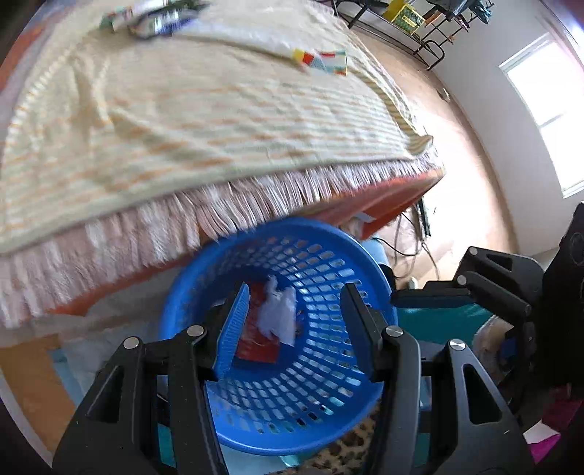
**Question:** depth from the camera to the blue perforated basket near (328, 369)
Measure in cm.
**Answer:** Approx. 28.5 cm.

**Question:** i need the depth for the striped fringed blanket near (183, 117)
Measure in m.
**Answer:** Approx. 0.132 m.

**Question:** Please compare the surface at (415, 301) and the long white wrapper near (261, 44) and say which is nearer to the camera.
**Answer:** The surface at (415, 301).

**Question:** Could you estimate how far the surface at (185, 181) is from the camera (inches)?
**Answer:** Approx. 4.9 in.

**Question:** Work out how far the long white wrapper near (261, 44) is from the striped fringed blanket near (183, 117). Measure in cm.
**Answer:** Approx. 13.3 cm.

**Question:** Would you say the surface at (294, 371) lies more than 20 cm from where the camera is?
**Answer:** Yes.

